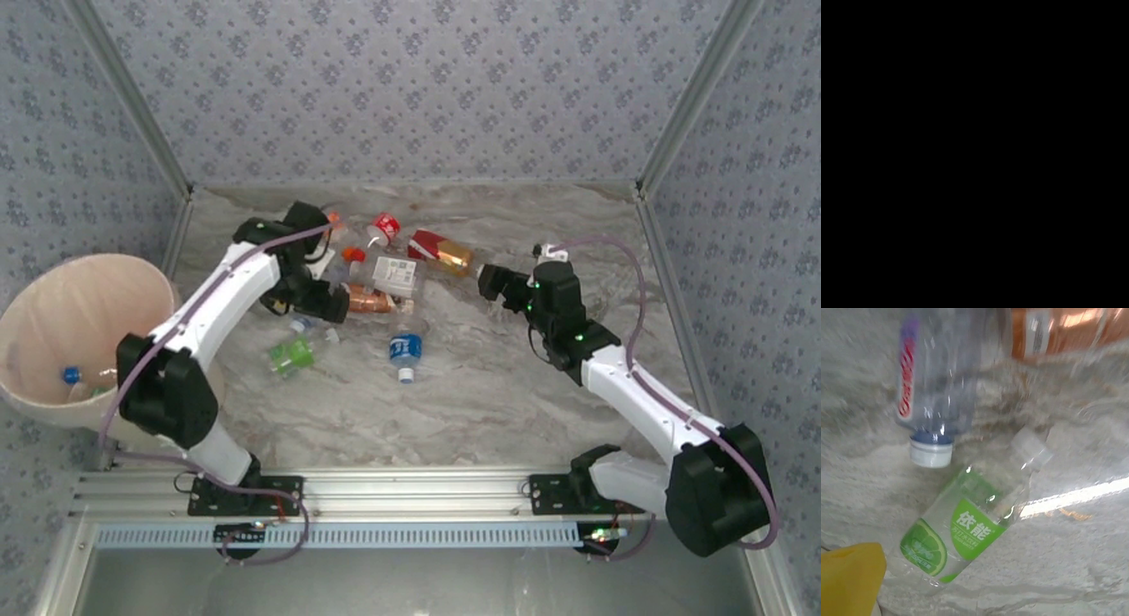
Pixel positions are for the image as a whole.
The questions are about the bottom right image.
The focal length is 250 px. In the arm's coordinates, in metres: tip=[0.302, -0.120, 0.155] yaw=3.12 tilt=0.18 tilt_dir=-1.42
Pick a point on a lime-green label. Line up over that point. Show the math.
Lime-green label: at (967, 527)
Spot straight below the gripper: (1011, 460)
Error right in the image ~ -0.032 m
Error up in the image ~ -0.036 m
Image right, in the arm's axes = (cos(yaw), sin(yaw)) = (cos(3.12), sin(3.12)) = (-1.000, 0.022)
Image up, in the arm's axes = (-sin(yaw), cos(yaw)) = (-0.022, -1.000)
Move = error right * image right + error up * image up = -0.032 * (-1.000, 0.022) + (-0.036) * (-0.022, -1.000) = (0.033, 0.035) m
Goal = tip + move = (0.302, -0.120) + (0.033, 0.035) = (0.335, -0.085) m
Distance to move = sqrt(0.033**2 + 0.035**2) = 0.048 m
Lined up to begin with (within 0.02 m)? 0.048 >= 0.02, so no
